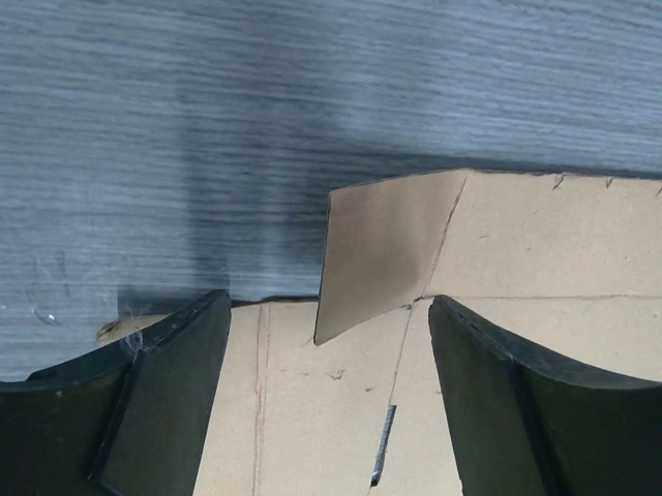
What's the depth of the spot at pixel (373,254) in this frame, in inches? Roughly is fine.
roughly 6in
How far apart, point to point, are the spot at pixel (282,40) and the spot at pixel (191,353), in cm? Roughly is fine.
roughly 10cm
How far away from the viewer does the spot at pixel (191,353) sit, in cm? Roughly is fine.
roughly 11cm
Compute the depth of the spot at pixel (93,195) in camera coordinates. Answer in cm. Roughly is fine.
roughly 13cm
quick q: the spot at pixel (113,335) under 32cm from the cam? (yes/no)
yes
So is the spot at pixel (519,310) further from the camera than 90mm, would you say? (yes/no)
yes
